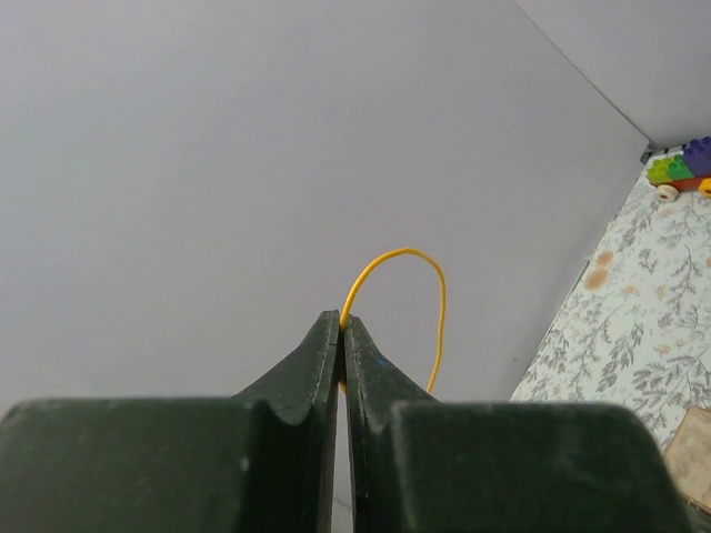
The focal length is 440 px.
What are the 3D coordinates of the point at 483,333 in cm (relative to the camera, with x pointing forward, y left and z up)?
(68.9, -21.7, -10.0)

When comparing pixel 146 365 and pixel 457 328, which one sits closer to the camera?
pixel 146 365

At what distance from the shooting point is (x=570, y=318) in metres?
0.679

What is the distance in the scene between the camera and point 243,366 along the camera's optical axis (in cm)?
58.3

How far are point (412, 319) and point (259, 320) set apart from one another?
226 mm

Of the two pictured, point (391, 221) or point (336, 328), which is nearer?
point (336, 328)

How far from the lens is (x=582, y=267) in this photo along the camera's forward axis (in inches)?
28.60

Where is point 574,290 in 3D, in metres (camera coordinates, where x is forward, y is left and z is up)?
(0.707, -0.373, -0.032)

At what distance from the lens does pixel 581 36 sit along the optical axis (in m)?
0.667

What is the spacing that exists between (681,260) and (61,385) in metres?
0.811

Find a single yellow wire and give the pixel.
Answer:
(407, 251)

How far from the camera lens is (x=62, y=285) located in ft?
1.712

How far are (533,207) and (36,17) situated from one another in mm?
722

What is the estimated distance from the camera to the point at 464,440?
0.105ft

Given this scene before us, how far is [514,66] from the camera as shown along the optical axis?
68.5cm

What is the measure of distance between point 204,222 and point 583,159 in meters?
0.620

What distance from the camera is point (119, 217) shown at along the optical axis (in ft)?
1.759

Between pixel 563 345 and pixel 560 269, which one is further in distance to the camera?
pixel 560 269
